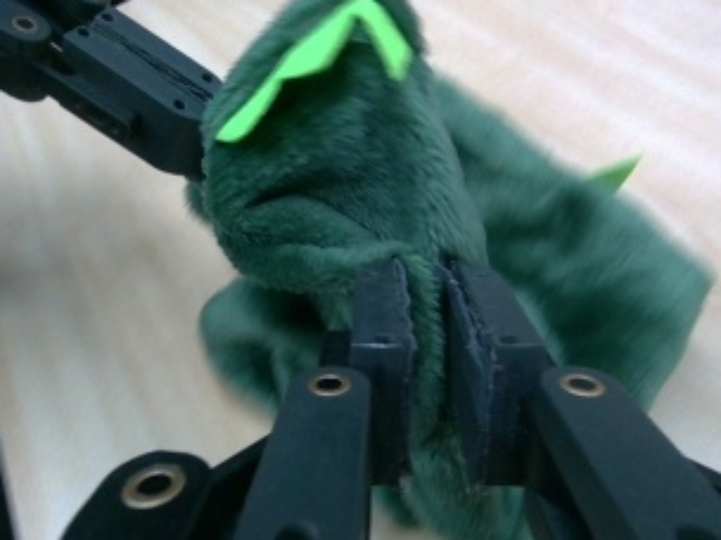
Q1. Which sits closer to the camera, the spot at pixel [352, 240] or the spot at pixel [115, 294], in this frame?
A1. The spot at pixel [352, 240]

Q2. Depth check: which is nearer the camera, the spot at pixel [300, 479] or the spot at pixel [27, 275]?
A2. The spot at pixel [300, 479]

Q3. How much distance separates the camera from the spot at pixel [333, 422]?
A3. 61 mm

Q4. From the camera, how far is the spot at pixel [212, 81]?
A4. 141 mm

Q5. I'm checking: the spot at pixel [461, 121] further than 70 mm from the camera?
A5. Yes

